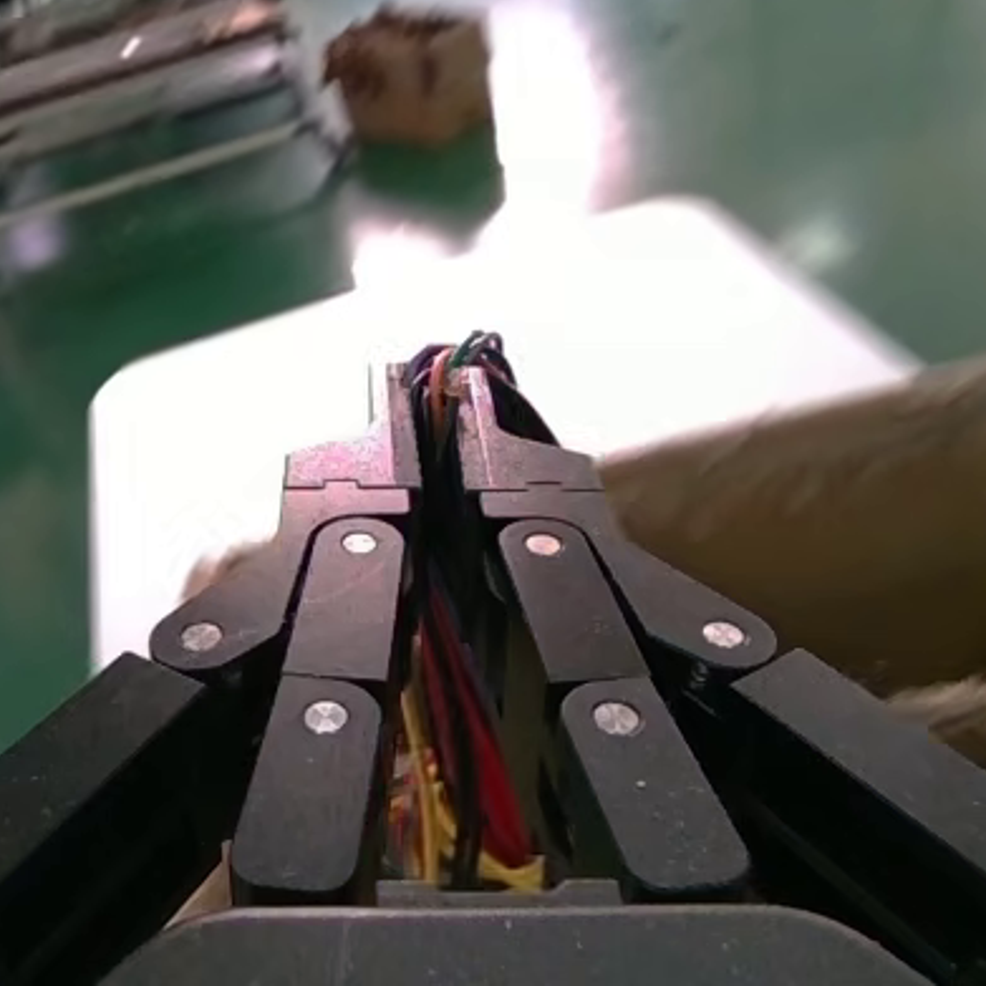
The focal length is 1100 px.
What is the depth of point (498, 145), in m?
3.09
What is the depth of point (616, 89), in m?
3.19
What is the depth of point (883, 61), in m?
2.94
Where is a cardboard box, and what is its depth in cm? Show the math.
Location: (407, 66)
Opposite edges: (407, 11), (407, 142)
Apparent size = 142 − 11 = 131 px
True size ≈ 37.0 cm
Depth = focal length × true size ÷ apparent size = 1100 × 37.0 ÷ 131 = 310.7 cm
